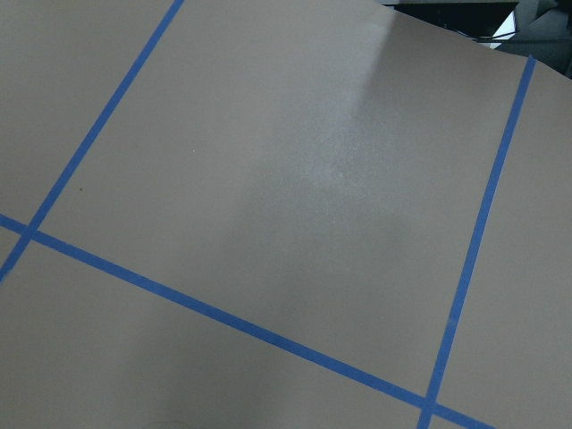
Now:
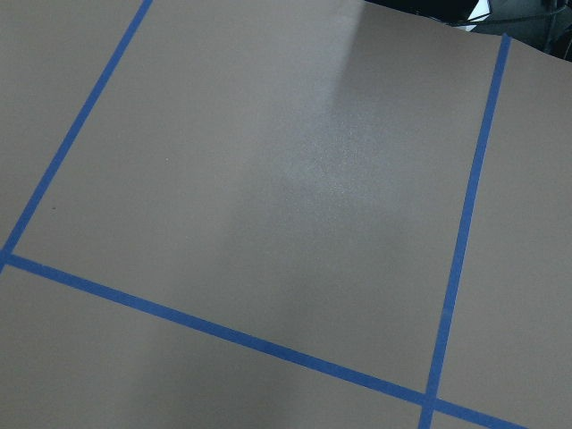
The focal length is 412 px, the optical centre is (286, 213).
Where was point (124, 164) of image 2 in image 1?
[151, 152]
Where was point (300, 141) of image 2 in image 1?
[323, 144]
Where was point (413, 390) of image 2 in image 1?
[413, 392]
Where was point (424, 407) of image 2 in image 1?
[424, 410]
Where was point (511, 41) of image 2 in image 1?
[536, 63]
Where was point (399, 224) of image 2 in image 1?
[412, 233]
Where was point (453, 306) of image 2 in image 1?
[459, 316]
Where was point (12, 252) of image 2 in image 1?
[38, 228]
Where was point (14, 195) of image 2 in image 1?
[43, 173]
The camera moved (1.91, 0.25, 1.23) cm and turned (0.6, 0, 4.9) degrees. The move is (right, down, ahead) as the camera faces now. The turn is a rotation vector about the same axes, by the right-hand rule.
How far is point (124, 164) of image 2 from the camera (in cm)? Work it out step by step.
In image 1: (151, 152)
Lens distortion: small
With the camera's turn undone = (151, 152) rotated by (-0.6, 0, -4.9) degrees = (147, 168)
Shift in x = 147 − 124 = 23 px
Pixels from centre = 147 − 286 = -139 px
Depth = (focal length × move right − pixels from centre × move ahead) ÷ shift = (412 × 1.91 − (-139) × 1.23) ÷ 23 = (786.92 − (-170.97)) ÷ 23 = 957.89 ÷ 23 = 41.6 cm
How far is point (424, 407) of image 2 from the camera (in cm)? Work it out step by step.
In image 1: (424, 410)
Lens distortion: small
With the camera's turn undone = (424, 410) rotated by (-0.6, 0, -4.9) degrees = (441, 403)
Shift in x = 441 − 424 = 17 px
Pixels from centre = 441 − 286 = 155 px
Depth = (focal length × move right − pixels from centre × move ahead) ÷ shift = (412 × 1.91 − 155 × 1.23) ÷ 17 = (786.92 − 190.65) ÷ 17 = 596.27 ÷ 17 = 35.1 cm
